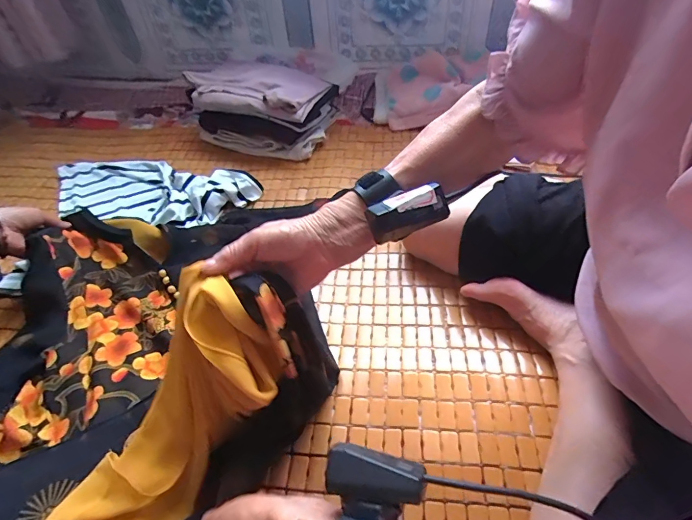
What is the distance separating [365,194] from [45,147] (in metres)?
1.007

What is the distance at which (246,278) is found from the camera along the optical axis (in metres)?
0.360

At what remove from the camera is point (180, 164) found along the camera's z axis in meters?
0.885

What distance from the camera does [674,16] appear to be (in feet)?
0.630

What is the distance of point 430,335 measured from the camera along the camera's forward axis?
1.734 feet

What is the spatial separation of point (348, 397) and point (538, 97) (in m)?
0.370

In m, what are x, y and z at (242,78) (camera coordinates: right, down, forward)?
(-0.227, -0.398, 0.863)

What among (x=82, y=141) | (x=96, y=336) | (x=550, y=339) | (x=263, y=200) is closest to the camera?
(x=550, y=339)

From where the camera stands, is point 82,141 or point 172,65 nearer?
point 82,141

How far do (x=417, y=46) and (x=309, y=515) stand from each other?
1.031m

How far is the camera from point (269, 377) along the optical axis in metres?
0.360

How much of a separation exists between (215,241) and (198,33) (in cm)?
71.5

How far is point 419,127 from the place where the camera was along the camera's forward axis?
890mm

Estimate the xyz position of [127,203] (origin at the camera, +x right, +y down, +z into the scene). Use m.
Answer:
(-0.442, -0.115, 0.798)

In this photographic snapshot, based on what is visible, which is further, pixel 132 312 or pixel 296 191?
pixel 296 191

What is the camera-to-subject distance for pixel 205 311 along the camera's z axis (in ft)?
1.120

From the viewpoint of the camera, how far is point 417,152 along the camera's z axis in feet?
1.212

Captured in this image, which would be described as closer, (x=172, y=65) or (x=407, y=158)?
(x=407, y=158)

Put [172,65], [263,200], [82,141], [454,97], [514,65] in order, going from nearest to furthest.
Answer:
[514,65] < [263,200] < [454,97] < [82,141] < [172,65]

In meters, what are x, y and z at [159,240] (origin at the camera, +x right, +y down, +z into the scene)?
(-0.315, -0.033, 0.664)

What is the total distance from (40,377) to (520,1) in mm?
661

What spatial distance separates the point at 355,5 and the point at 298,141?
394mm

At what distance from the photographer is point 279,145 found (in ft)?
2.873
